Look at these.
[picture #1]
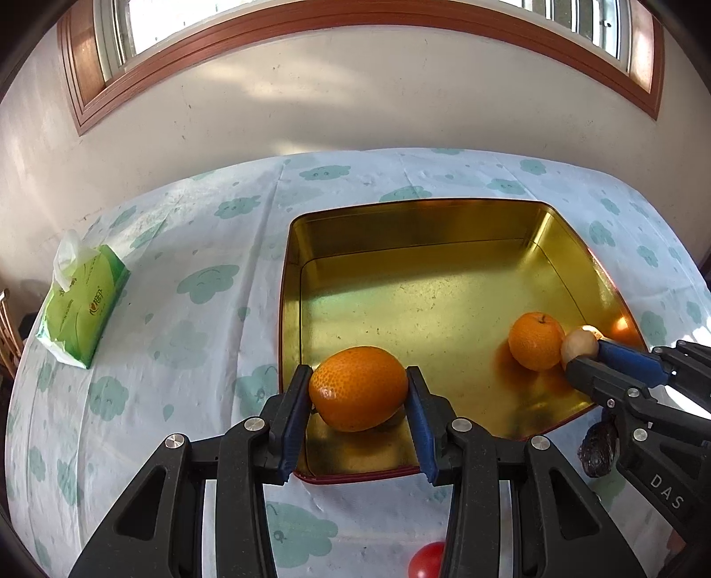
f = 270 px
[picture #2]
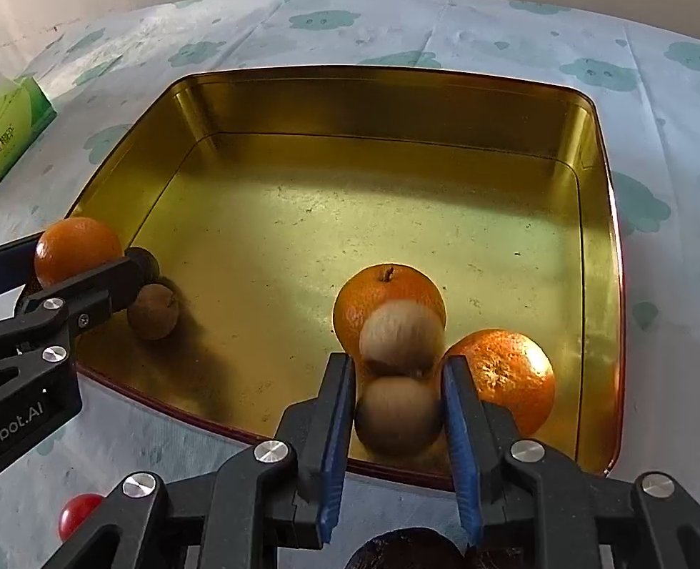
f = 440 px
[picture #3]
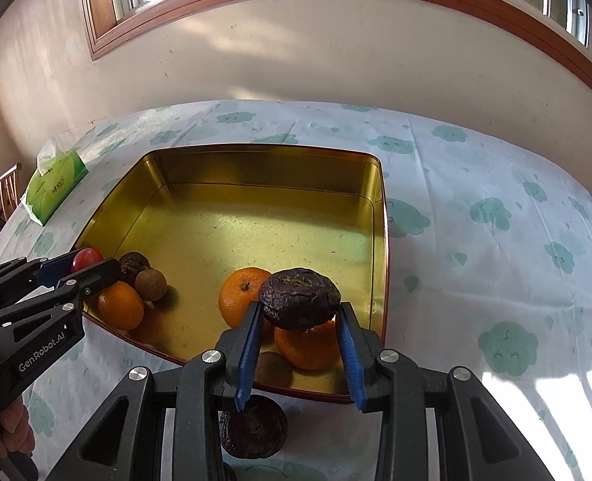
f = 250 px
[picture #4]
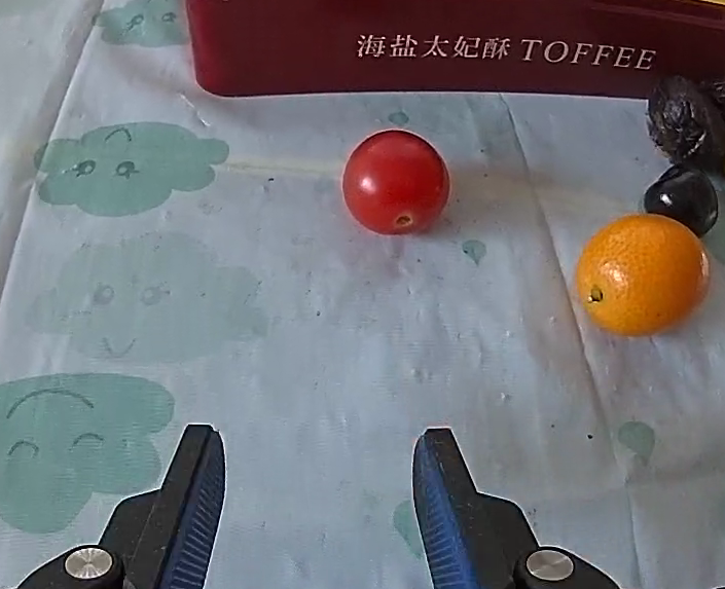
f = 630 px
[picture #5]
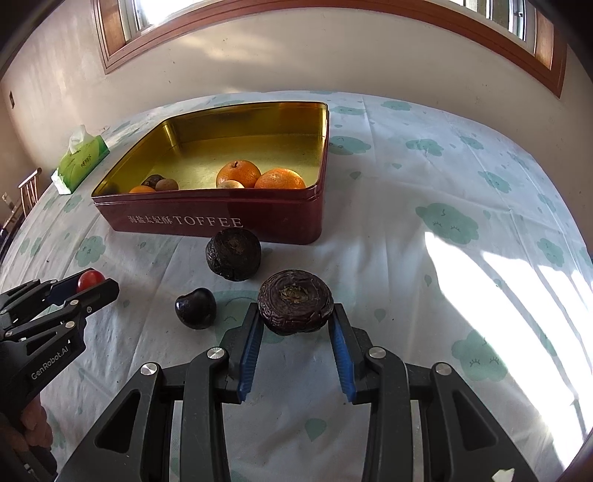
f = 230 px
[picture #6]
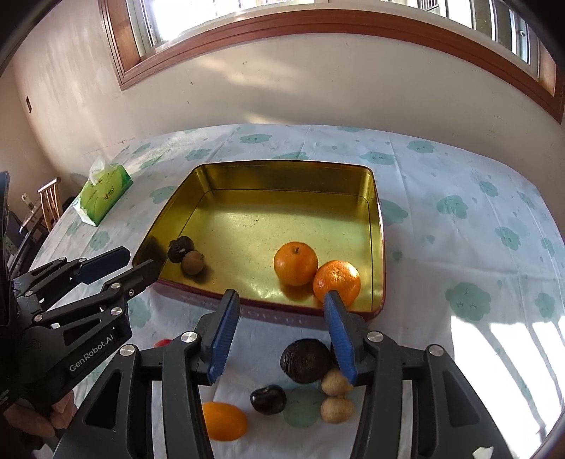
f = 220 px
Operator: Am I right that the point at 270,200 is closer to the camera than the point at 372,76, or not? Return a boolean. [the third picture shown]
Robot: true
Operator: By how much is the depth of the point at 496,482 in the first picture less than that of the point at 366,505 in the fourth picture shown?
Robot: 9 cm
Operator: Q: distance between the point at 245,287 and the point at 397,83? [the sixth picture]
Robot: about 55 cm
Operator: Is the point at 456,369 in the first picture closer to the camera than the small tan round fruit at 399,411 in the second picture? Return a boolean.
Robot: false
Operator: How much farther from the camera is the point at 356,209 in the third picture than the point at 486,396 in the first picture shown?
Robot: 6 cm
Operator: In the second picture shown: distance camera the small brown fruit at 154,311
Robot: about 18 cm
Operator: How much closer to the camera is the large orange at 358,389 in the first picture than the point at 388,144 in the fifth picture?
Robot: 16 cm
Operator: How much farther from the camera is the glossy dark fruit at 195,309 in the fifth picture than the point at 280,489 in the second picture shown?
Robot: 5 cm
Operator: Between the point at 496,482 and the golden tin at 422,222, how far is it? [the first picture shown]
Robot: about 20 cm
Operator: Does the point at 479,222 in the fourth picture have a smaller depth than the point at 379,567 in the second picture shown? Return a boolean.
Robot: false
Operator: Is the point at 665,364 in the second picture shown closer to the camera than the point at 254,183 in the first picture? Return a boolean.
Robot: true
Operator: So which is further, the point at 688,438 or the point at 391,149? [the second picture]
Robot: the point at 391,149
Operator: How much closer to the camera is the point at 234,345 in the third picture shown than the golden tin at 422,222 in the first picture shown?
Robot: 13 cm
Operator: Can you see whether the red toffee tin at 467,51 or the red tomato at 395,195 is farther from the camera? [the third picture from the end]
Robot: the red toffee tin
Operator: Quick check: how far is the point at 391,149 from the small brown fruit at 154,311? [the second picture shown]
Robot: about 15 cm
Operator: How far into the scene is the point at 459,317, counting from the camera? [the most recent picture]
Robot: about 15 cm
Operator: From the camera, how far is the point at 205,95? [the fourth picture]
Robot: about 22 cm
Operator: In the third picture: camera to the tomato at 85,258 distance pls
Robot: about 13 cm
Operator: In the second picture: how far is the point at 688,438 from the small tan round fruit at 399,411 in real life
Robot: about 13 cm
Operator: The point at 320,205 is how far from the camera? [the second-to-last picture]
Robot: about 15 cm
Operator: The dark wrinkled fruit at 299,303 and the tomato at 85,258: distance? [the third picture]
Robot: about 16 cm
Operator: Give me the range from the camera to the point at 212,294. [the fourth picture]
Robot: about 17 cm
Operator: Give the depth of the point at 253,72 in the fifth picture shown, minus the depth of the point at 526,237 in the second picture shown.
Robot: 28 cm
